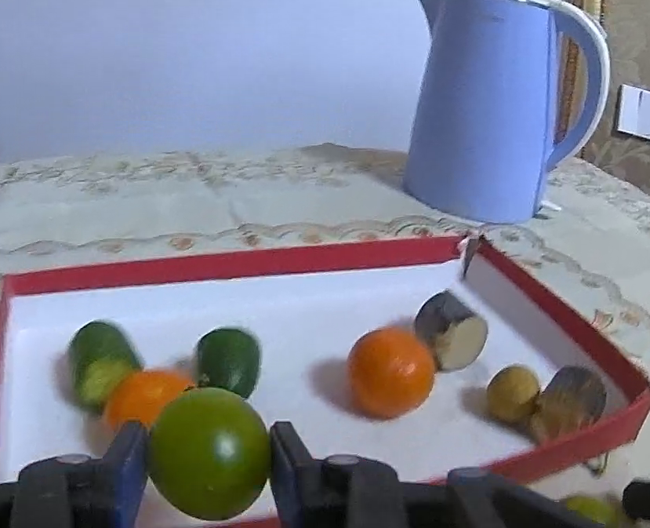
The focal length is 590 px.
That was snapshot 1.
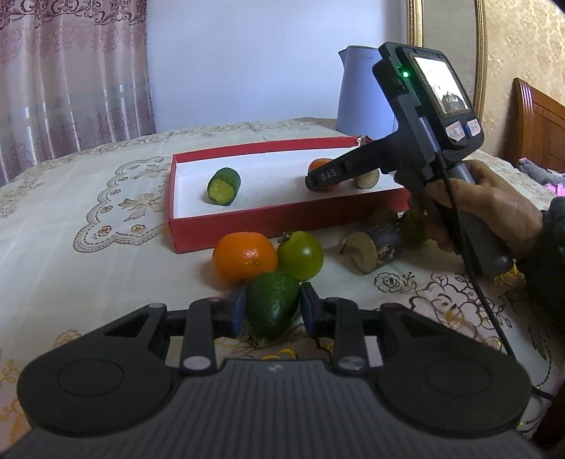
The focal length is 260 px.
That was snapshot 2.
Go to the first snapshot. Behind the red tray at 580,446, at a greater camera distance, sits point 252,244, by 20 centimeters.
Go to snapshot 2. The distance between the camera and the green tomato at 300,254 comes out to 18 centimeters.
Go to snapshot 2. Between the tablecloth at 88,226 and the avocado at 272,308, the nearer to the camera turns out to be the avocado.
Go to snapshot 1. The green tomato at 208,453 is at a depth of 13 centimeters.
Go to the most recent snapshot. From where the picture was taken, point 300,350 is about 13 centimeters away.
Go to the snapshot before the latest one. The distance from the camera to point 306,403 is 28 centimeters.
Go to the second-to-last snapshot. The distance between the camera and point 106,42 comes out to 109 centimeters.
